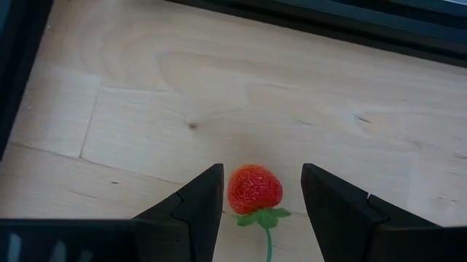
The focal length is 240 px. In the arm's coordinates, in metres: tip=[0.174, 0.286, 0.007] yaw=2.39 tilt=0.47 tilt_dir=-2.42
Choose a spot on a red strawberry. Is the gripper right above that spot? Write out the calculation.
Red strawberry: pixel (255, 190)
Spot straight below the gripper: (256, 174)
Error right in the picture ≈ -0.002 m
Error up in the picture ≈ -0.007 m
Picture right, in the arm's axes = (cos(yaw), sin(yaw)) = (cos(2.39), sin(2.39)) = (-0.731, 0.683)
Picture up, in the arm's axes = (-sin(yaw), cos(yaw)) = (-0.683, -0.731)
Move = error right * picture right + error up * picture up = -0.002 * (-0.731, 0.683) + (-0.007) * (-0.683, -0.731) = (0.006, 0.004) m
New position = tip + move = (0.174, 0.286) + (0.006, 0.004) = (0.180, 0.290) m
Length of the move = sqrt(0.006^2 + 0.004^2) = 0.007 m
Lined up (within 0.02 m)? 0.007 < 0.02, so yes
